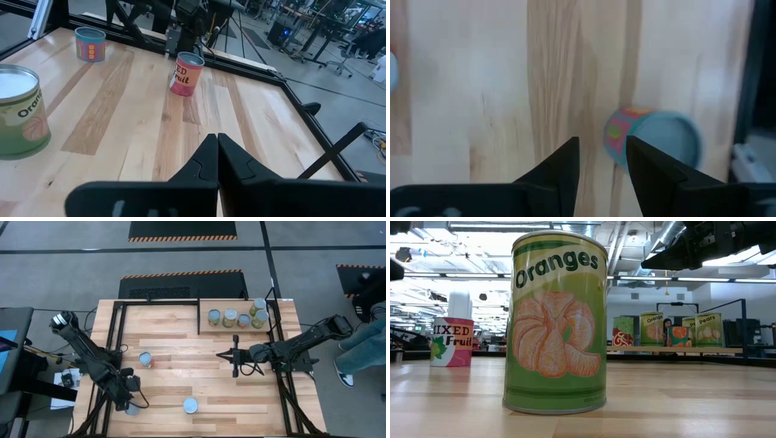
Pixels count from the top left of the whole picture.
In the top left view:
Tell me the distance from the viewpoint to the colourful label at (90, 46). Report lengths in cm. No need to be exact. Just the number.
44
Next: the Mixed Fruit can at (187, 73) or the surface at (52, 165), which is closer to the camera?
surface at (52, 165)
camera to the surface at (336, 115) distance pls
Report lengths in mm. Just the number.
2797
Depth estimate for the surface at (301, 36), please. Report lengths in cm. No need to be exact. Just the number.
473
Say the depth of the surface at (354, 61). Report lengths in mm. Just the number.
4756
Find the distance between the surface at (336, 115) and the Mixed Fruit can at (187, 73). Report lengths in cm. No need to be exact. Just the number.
313
